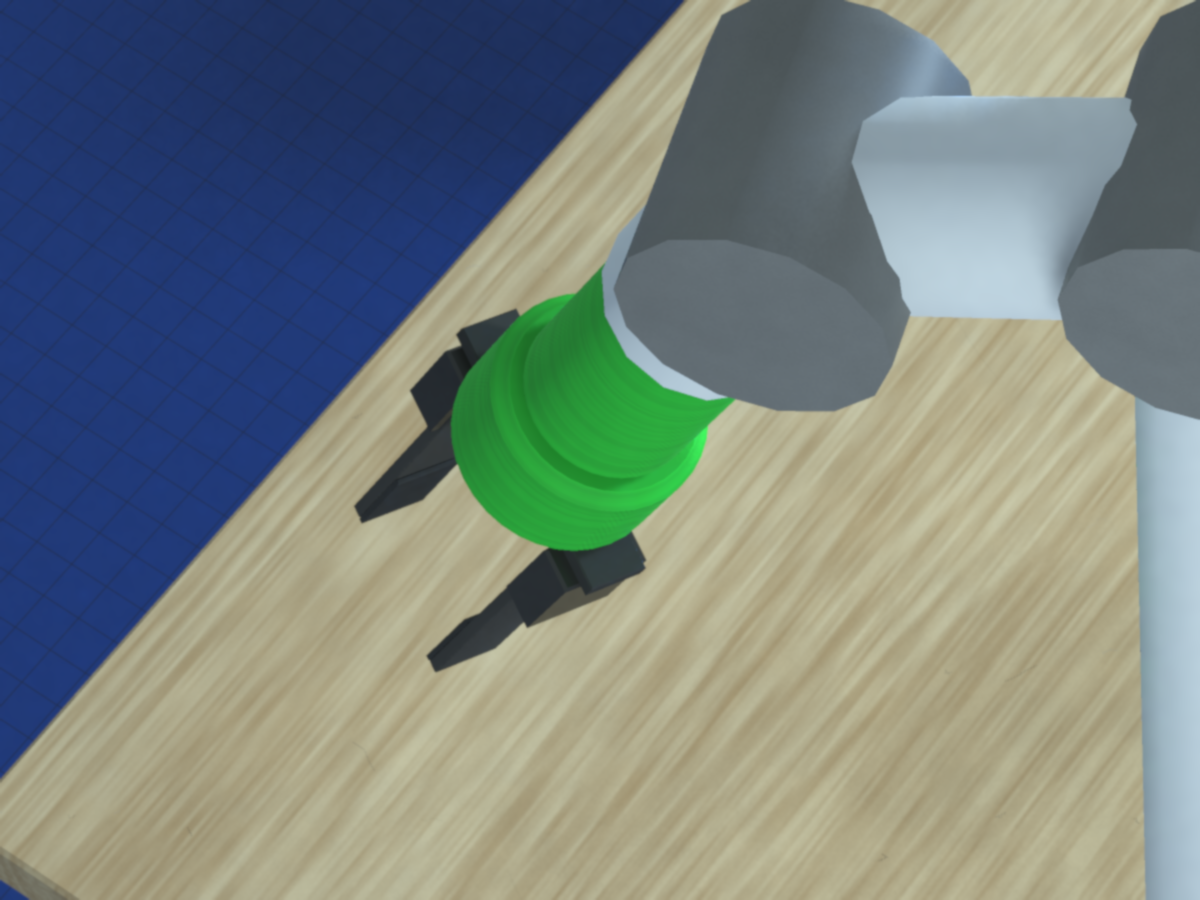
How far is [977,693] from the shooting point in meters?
2.001

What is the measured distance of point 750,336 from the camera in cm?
134.3

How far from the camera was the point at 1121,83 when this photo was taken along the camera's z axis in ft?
7.074

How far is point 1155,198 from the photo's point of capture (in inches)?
50.38

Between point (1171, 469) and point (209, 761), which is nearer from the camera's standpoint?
point (1171, 469)

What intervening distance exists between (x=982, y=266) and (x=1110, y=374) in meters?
0.045

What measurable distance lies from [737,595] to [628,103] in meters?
0.245

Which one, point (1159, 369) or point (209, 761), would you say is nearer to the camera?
point (1159, 369)

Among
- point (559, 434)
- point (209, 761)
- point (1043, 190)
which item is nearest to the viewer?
point (1043, 190)

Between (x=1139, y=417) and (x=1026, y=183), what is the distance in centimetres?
10.3

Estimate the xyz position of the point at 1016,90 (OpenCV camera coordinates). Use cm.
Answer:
(17.7, -15.3, 215.4)

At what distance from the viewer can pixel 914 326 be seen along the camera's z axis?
2.092 m

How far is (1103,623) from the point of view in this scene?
2.018 m

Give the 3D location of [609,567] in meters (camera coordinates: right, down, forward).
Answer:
(0.003, 0.035, 1.513)

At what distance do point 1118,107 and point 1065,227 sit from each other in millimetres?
37

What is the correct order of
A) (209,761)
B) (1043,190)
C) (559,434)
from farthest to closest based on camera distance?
(209,761)
(559,434)
(1043,190)

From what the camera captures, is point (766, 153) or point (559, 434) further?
point (559, 434)

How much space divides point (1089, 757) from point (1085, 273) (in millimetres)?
721

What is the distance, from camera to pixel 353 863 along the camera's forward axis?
6.437ft

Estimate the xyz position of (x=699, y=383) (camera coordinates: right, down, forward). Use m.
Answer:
(0.027, -0.018, 1.371)

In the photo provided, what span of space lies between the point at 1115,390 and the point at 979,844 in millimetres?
218

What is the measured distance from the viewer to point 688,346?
1.357 meters

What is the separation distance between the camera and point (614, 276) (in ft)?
4.602
